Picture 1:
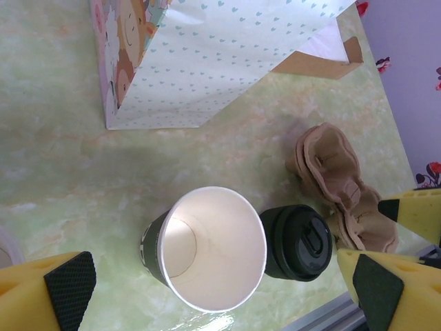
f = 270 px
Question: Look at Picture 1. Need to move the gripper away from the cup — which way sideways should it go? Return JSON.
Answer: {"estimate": "left"}

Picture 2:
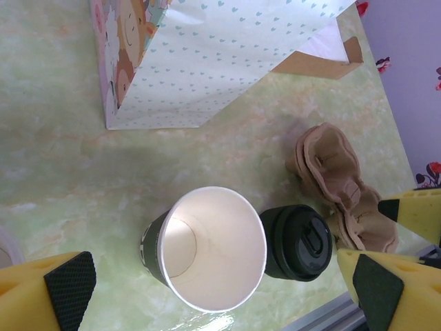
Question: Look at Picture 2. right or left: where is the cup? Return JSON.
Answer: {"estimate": "right"}

